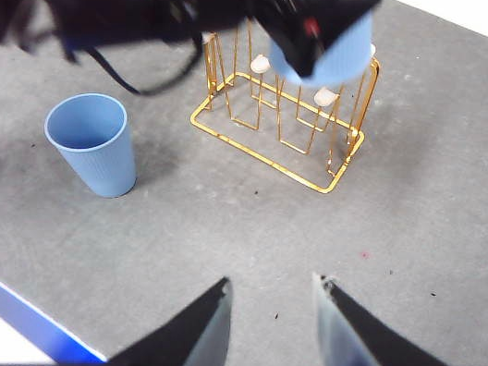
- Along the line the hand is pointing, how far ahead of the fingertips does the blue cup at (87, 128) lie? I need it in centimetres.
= 38
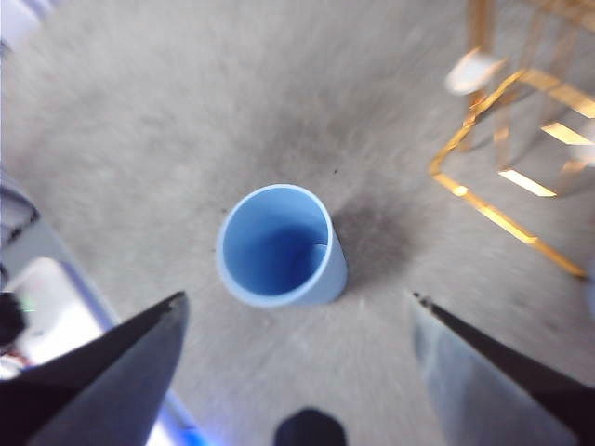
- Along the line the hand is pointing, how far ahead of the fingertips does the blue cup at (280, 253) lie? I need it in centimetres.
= 21
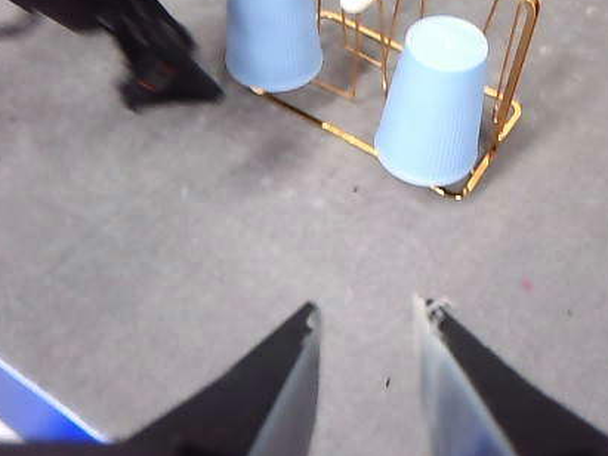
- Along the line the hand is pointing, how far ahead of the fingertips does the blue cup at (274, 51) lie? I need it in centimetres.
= 38
